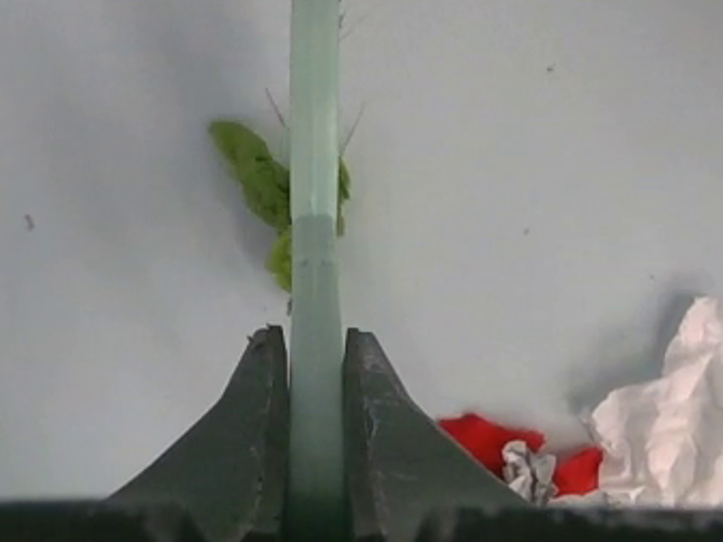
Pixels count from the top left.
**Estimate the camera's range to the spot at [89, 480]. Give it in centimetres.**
42.8

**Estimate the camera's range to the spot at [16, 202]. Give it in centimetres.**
41.2

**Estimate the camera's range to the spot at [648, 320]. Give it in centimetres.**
36.8

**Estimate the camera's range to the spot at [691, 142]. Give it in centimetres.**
35.4

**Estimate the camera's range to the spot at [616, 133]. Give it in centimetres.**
35.9

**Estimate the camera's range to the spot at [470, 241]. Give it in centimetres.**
37.6

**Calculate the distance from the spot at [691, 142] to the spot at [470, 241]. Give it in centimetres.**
10.1

